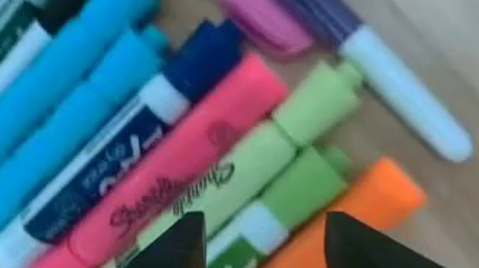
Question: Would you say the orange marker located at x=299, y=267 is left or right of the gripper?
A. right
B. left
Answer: A

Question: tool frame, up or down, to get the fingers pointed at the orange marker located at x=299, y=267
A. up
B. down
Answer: B

